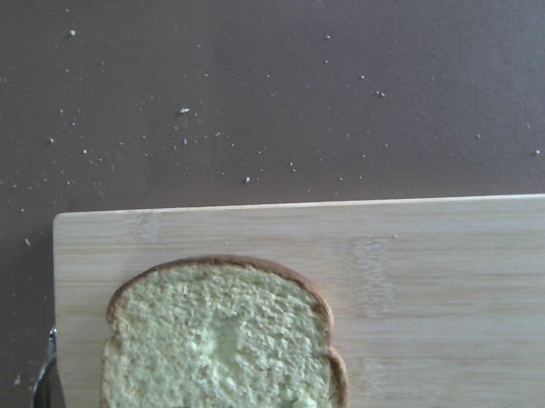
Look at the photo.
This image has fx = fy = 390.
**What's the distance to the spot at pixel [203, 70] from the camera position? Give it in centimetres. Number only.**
21.6

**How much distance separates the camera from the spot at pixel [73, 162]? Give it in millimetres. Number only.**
224

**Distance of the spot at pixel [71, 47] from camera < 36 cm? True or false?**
True.

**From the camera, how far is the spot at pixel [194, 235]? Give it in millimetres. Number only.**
193

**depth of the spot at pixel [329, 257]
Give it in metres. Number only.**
0.185

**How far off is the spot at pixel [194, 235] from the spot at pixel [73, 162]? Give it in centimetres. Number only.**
9.0

